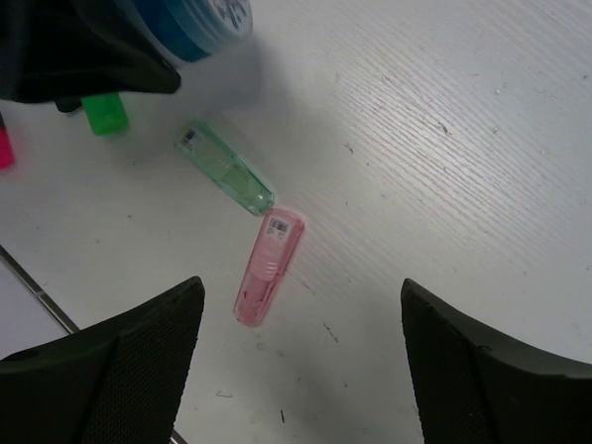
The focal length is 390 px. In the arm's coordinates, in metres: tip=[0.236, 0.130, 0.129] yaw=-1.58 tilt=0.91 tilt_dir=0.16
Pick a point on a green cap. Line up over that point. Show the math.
Green cap: pixel (104, 109)
Where the gripper would land: (345, 269)
Offset right in the image ≈ -0.179 m
Offset up in the image ≈ 0.116 m
Image right, in the arm's axes = (cos(yaw), sin(yaw)) = (cos(-1.58), sin(-1.58)) = (-0.009, -1.000)
Image up, in the arm's axes = (-sin(yaw), cos(yaw)) = (1.000, -0.009)
Move = offset right * image right + offset up * image up = -0.179 * (-0.009, -1.000) + 0.116 * (1.000, -0.009) = (0.118, 0.178) m
Goal = tip + move = (0.236, 0.130) + (0.118, 0.178) = (0.354, 0.308) m
Distance to move = sqrt(0.118^2 + 0.178^2) = 0.214 m
Lined up before moving (within 0.02 m)? 0.214 >= 0.02, so no
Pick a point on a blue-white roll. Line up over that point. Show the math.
Blue-white roll: pixel (188, 30)
Where the gripper would land: (345, 269)
Offset right in the image ≈ -0.059 m
Offset up in the image ≈ 0.115 m
Image right, in the arm's axes = (cos(yaw), sin(yaw)) = (cos(-1.58), sin(-1.58)) = (-0.009, -1.000)
Image up, in the arm's axes = (-sin(yaw), cos(yaw)) = (1.000, -0.009)
Move = offset right * image right + offset up * image up = -0.059 * (-0.009, -1.000) + 0.115 * (1.000, -0.009) = (0.116, 0.058) m
Goal = tip + move = (0.236, 0.130) + (0.116, 0.058) = (0.352, 0.188) m
Distance to move = sqrt(0.116^2 + 0.058^2) = 0.130 m
Lined up before moving (within 0.02 m)? 0.130 >= 0.02, so no
